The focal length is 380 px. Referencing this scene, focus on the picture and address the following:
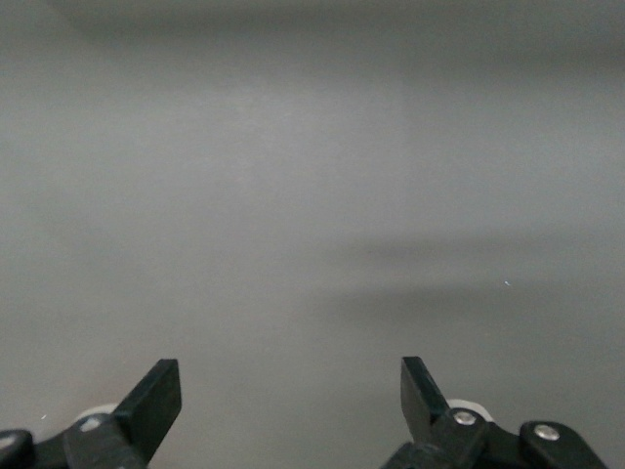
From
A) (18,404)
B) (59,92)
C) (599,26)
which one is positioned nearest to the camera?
(599,26)

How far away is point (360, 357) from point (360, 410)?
87 mm

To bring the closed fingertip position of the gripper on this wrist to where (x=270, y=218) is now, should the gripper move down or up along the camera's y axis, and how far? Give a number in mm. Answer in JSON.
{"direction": "up", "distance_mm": 90}

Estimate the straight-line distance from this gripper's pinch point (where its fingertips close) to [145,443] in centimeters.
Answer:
6.2

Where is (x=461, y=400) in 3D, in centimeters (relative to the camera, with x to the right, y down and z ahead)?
(21.2, 23.5, 54.7)

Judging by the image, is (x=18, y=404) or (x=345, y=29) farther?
(x=18, y=404)

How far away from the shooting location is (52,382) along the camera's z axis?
1.897 feet

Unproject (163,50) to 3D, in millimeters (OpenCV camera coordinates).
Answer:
(-194, -241, 480)

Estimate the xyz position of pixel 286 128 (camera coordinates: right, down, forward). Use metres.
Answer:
(-0.037, -0.143, 0.490)

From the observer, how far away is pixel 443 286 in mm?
517

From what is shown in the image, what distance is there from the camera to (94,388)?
22.70 inches

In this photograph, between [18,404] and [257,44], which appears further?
[18,404]

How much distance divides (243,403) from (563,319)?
18.65 inches

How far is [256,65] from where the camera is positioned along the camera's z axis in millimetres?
478

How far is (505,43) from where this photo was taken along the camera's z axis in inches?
18.03

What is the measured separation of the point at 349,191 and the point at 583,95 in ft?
1.02

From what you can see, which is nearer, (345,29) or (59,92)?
(345,29)

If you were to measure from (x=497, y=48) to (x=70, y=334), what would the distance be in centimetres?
70.7

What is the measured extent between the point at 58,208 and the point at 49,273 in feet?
0.32

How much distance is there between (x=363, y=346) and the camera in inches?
21.24

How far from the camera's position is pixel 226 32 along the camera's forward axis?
47.3cm

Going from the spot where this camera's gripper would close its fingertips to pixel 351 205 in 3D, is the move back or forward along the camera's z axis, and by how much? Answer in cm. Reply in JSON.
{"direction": "forward", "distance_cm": 33.9}

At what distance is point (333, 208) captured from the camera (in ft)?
1.66

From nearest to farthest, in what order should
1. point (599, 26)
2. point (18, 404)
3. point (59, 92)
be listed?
point (599, 26) → point (59, 92) → point (18, 404)

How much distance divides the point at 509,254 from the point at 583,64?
247 millimetres

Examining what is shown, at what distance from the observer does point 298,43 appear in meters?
0.47

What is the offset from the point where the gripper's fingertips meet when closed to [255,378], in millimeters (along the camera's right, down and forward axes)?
(-79, 145, 394)
